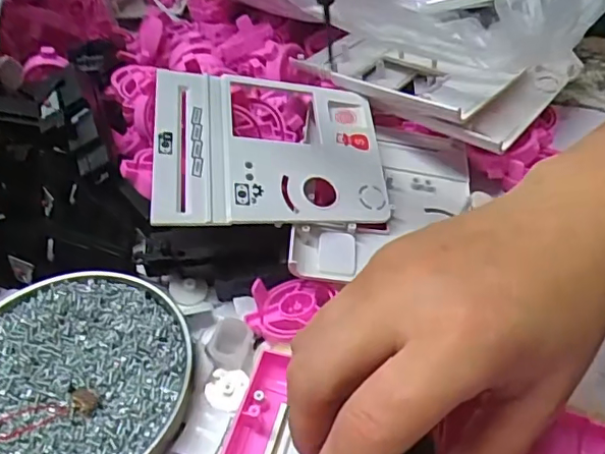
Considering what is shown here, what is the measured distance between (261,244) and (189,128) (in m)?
0.081

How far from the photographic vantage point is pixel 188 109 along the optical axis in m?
0.351

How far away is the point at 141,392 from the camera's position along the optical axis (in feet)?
1.000

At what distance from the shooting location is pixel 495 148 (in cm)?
36.5

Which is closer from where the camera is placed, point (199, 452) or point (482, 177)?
point (199, 452)

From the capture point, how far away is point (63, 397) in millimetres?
306

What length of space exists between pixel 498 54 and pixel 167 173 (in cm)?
22.4

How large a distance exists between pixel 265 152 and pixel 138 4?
0.352 m

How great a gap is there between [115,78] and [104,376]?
0.852 feet

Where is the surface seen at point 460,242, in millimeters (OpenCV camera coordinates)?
(55, 5, 199)

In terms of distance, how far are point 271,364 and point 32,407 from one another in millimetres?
132

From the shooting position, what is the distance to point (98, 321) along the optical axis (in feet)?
1.086

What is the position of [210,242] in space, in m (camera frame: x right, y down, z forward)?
(-0.055, 0.009, 0.346)

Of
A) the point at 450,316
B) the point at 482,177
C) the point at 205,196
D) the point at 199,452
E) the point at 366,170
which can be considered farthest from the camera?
the point at 482,177

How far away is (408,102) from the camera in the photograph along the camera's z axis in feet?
1.229

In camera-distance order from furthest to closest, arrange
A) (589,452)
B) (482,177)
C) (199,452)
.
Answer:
(482,177), (199,452), (589,452)

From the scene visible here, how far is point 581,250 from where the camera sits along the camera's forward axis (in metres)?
0.193

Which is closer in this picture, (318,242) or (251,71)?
(318,242)

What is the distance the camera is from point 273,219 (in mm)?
325

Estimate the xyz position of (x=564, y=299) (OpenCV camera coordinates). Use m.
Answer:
(0.082, 0.023, 0.179)

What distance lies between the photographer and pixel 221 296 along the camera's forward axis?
1.154 ft

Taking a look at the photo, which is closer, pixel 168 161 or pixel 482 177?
pixel 168 161

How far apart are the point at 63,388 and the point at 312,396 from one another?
0.183 metres
